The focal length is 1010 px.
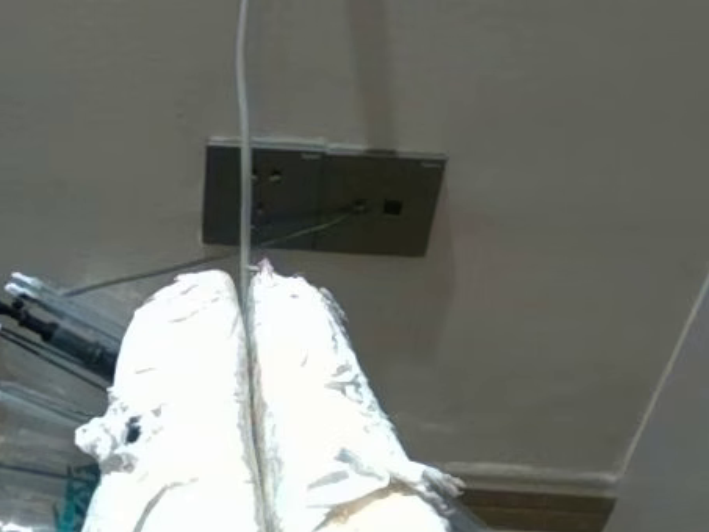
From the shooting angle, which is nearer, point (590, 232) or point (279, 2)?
point (279, 2)

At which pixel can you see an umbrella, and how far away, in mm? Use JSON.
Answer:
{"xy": [25, 323], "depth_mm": 761}

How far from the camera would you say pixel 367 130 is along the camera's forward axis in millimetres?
766

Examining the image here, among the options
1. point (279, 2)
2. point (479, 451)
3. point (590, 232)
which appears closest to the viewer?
point (279, 2)

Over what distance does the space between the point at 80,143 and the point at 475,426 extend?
0.456 m

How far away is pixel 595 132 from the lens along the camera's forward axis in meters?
0.782

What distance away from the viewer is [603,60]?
0.748 metres

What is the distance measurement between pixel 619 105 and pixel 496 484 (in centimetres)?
41.1

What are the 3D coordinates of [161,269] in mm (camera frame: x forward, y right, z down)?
(835, -164, 3)

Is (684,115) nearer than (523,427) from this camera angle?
Yes

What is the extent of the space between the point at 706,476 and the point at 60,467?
0.515 meters

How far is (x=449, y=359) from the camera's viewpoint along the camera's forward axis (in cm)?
91.6

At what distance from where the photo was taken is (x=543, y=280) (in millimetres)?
865

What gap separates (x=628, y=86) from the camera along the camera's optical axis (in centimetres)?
76.2

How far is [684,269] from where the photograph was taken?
86.7 centimetres

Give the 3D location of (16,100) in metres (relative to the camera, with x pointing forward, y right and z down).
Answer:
(0.725, -0.250, -0.123)

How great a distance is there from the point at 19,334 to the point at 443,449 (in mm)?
435

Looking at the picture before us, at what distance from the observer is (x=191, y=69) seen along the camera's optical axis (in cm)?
72.2
